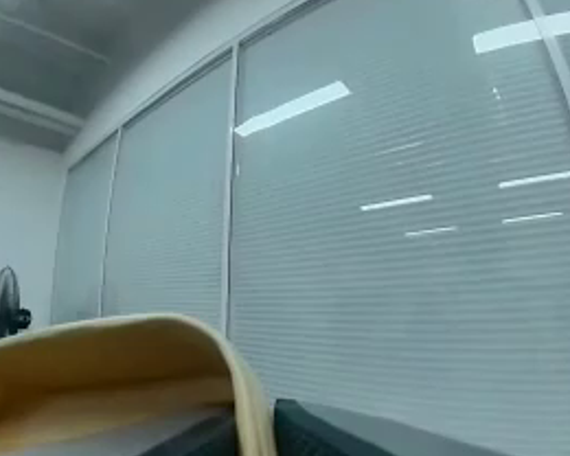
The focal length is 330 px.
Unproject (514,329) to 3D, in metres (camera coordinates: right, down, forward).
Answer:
(0.500, 0.217, 0.623)

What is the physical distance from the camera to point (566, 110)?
62.1cm

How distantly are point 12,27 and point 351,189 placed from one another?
312.1 centimetres

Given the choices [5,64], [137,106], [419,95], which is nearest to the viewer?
[419,95]

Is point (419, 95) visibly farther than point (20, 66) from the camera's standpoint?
No

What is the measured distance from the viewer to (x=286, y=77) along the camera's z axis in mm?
1180

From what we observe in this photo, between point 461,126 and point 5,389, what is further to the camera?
point 461,126

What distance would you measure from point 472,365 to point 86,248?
2.22 metres

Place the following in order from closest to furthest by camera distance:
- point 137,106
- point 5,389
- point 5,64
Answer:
point 5,389 → point 137,106 → point 5,64

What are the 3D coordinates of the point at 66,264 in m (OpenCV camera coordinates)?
(-1.652, 0.265, 2.215)

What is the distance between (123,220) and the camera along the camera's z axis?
1729 mm

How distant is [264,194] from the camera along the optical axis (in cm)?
113.5

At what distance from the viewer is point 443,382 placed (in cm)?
68.6

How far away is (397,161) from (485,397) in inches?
24.55

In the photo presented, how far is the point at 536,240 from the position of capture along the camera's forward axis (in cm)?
63.2

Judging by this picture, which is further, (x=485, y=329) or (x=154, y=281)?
(x=154, y=281)

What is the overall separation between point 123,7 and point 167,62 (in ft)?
3.84

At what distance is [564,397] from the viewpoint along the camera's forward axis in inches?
20.64

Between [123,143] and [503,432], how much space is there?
7.359 ft

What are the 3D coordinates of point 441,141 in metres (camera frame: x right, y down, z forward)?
(0.404, -0.225, 0.802)

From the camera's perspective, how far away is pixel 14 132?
7.928 ft

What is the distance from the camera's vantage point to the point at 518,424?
56.5 cm

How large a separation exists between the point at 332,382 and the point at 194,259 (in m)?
0.72
